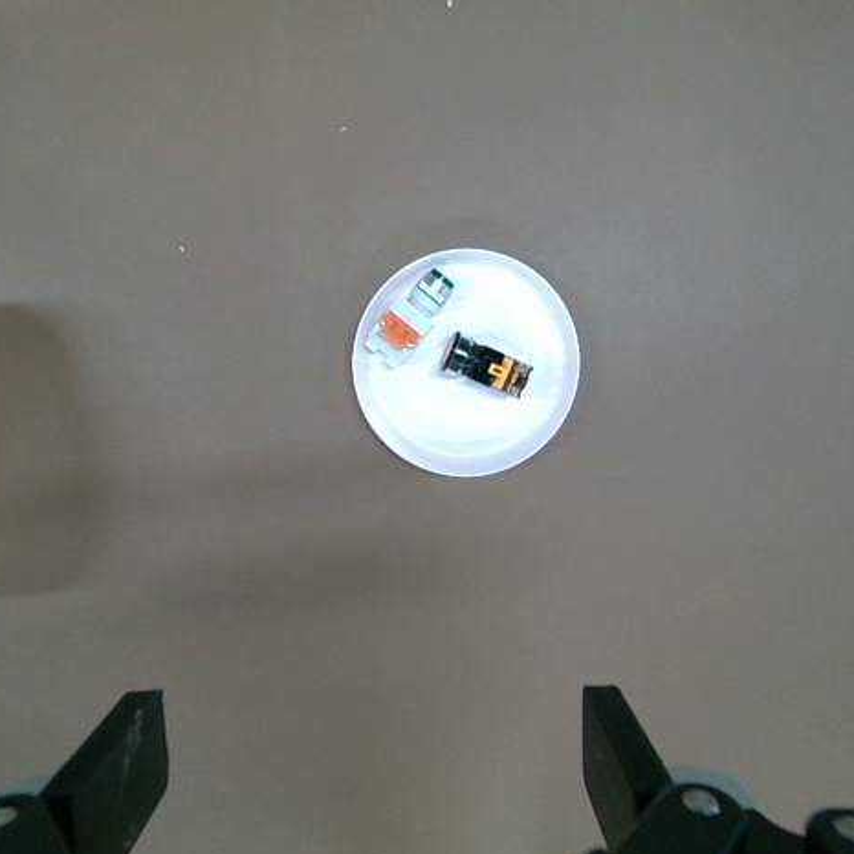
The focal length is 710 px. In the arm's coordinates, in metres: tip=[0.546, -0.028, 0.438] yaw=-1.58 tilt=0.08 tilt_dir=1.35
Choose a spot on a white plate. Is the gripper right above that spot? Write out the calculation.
White plate: at (453, 429)
Where the gripper would land: (440, 462)
Offset right in the picture ≈ 0.011 m
Offset up in the picture ≈ 0.026 m
Picture right, in the arm's axes = (cos(yaw), sin(yaw)) = (cos(-1.58), sin(-1.58)) = (-0.009, -1.000)
Picture up, in the arm's axes = (-sin(yaw), cos(yaw)) = (1.000, -0.009)
Move = offset right × picture right + offset up × picture up = 0.011 × (-0.009, -1.000) + 0.026 × (1.000, -0.009) = (0.026, -0.011) m
Target = tip + move = (0.546, -0.028) + (0.026, -0.011) = (0.572, -0.039) m
Length of the move = √(0.026² + (-0.011)²) = 0.028 m
Lined up (within 0.02 m)? 0.028 ≥ 0.02, so no
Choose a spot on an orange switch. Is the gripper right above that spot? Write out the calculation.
Orange switch: at (402, 330)
Where the gripper would land: (440, 462)
Offset right in the picture ≈ -0.029 m
Offset up in the picture ≈ 0.108 m
Picture right, in the arm's axes = (cos(yaw), sin(yaw)) = (cos(-1.58), sin(-1.58)) = (-0.009, -1.000)
Picture up, in the arm's axes = (-sin(yaw), cos(yaw)) = (1.000, -0.009)
Move = offset right × picture right + offset up × picture up = -0.029 × (-0.009, -1.000) + 0.108 × (1.000, -0.009) = (0.108, 0.028) m
Target = tip + move = (0.546, -0.028) + (0.108, 0.028) = (0.654, 0.000) m
Length of the move = √(0.108² + 0.028²) = 0.112 m
Lined up (within 0.02 m)? 0.112 ≥ 0.02, so no
